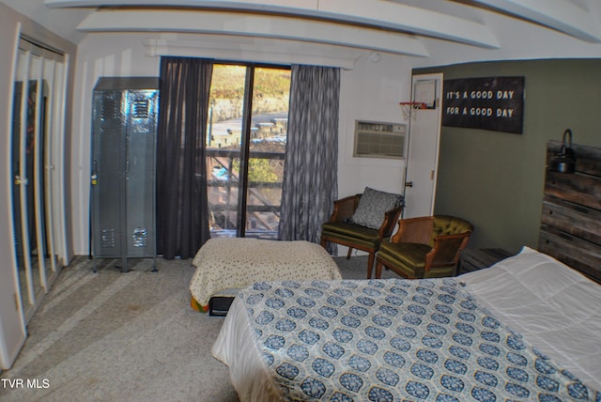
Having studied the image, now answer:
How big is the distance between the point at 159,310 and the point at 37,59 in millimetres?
2223

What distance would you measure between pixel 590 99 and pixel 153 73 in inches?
160

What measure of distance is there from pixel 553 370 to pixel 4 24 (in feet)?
12.1

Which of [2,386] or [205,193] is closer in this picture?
[2,386]

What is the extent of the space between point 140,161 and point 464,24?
320 cm

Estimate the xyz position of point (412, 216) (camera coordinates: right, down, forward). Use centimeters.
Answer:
(132, 18, 586)

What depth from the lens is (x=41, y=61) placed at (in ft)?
13.2

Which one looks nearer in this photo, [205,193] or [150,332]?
[150,332]

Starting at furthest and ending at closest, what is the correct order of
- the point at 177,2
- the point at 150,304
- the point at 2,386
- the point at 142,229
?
1. the point at 142,229
2. the point at 150,304
3. the point at 177,2
4. the point at 2,386

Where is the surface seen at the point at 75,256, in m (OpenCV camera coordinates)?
(-2.41, 0.60, 5.34)

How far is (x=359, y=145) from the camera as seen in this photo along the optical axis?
5.86 m

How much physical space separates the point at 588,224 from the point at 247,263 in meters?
2.47

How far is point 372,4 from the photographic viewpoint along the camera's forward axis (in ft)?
12.0

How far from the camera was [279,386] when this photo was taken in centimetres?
229

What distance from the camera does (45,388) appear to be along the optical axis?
2.94m

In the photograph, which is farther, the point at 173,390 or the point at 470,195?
the point at 470,195

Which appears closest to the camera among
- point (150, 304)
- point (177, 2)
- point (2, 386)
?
point (2, 386)

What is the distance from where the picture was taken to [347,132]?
19.1 feet

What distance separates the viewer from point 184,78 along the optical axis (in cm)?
527

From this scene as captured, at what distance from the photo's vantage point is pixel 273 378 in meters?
2.33

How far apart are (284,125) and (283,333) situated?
3507 mm

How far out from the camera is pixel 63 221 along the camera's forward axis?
4828 mm

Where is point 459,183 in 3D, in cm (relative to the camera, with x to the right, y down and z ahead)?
(160, -17, 500)
